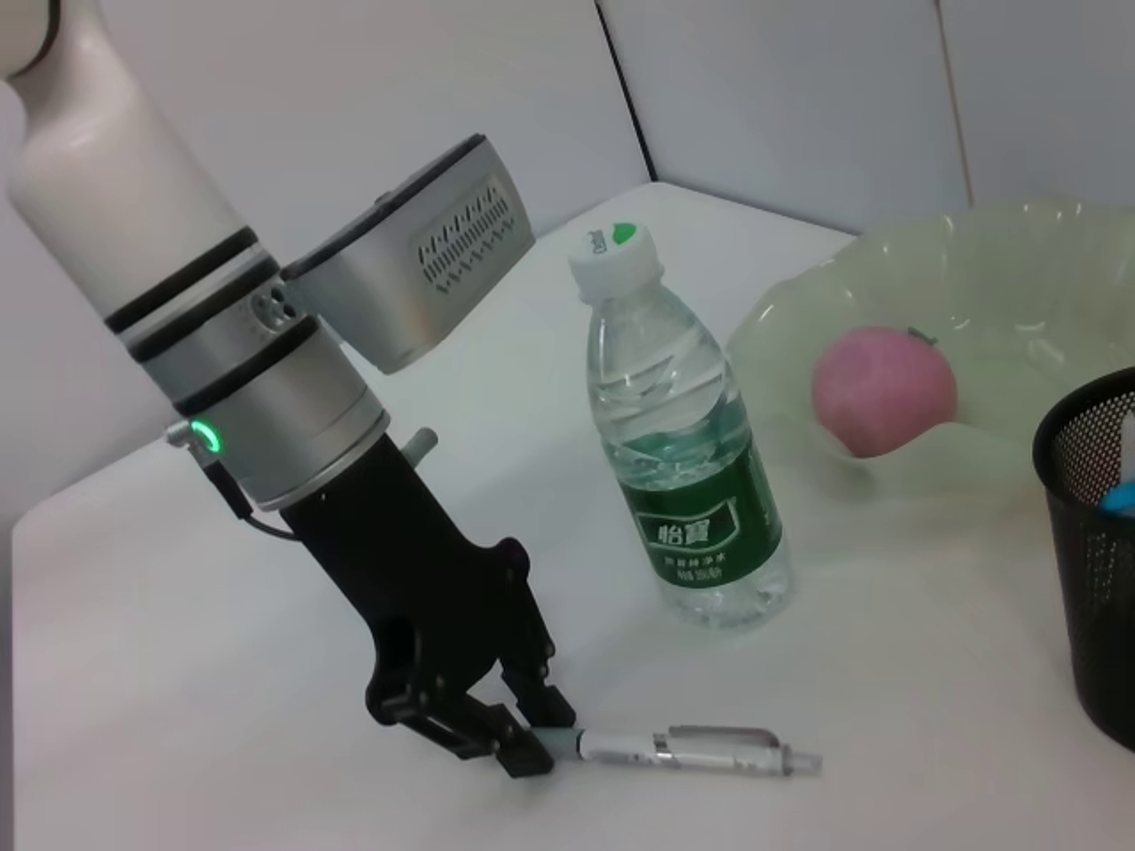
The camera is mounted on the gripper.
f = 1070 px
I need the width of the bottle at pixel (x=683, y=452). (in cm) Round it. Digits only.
6
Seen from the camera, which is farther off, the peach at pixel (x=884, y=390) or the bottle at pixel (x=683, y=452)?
peach
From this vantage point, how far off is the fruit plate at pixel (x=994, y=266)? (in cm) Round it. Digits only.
57
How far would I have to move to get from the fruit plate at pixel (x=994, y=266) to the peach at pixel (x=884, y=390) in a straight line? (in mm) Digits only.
135
